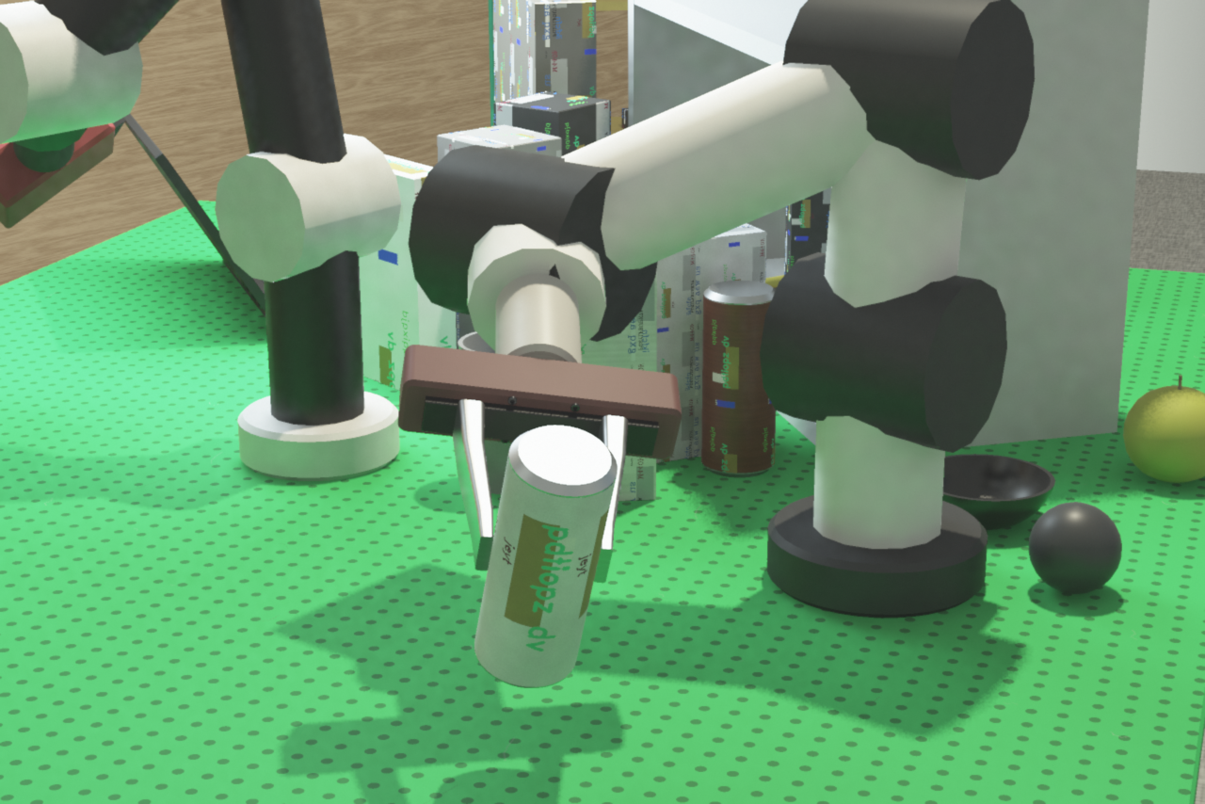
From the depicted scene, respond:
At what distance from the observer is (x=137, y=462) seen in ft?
5.10

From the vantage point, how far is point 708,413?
59.65 inches

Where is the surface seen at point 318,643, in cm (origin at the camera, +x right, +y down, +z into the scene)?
(-16.7, 14.2, 125.1)

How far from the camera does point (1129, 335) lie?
1.86 m

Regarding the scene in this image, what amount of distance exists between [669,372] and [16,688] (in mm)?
539

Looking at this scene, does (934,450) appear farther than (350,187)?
No

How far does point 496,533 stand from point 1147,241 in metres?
4.43

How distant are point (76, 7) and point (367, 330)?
413 mm

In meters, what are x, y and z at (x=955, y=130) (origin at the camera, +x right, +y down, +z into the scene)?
(0.199, -0.153, 1.200)

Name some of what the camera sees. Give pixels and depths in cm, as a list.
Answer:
- bowl [996, 485]: 146.8 cm
- ball [1075, 548]: 128.7 cm

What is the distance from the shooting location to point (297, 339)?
4.945ft

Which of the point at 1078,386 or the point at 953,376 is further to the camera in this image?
the point at 1078,386

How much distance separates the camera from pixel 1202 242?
205.30 inches

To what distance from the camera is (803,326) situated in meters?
1.27

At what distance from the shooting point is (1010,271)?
1.55 meters

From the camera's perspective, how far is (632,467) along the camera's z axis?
1468 millimetres

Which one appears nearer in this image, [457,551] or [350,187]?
[457,551]

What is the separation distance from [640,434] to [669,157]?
0.19 meters
